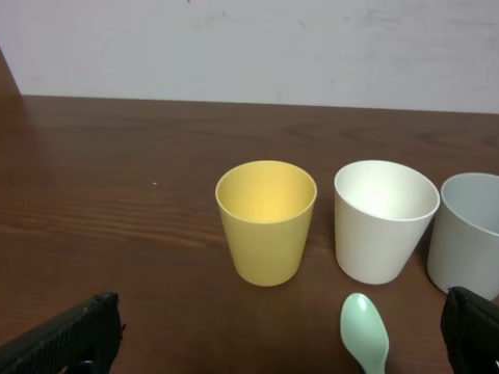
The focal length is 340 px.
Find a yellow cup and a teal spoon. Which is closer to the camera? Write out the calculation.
Yellow cup: pixel (266, 188), depth ≈ 29.3 cm
Teal spoon: pixel (363, 331), depth ≈ 23.9 cm
Depths: 23.9 < 29.3
Answer: teal spoon
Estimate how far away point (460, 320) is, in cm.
8.6
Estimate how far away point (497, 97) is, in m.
0.545
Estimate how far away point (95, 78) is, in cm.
59.3
